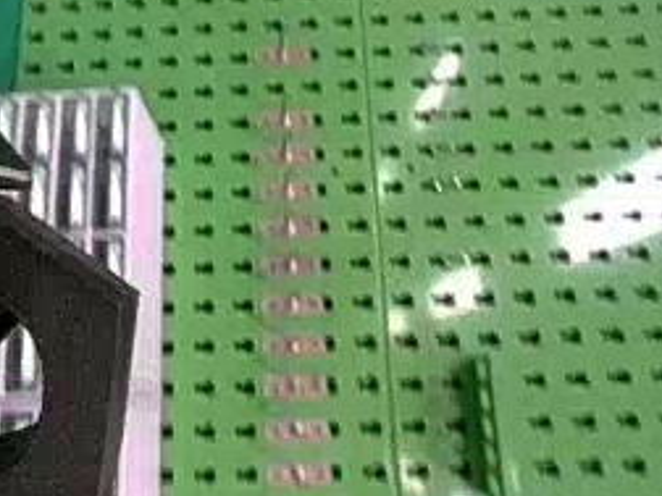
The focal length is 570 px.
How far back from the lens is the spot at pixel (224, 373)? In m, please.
~0.686 metres
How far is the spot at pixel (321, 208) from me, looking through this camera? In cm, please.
~74.2 centimetres
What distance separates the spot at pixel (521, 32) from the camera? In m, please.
~0.822 metres
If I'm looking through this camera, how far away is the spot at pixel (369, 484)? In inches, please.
~26.4 inches
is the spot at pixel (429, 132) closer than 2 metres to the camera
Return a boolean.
true
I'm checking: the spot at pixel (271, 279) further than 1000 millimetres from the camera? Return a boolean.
false
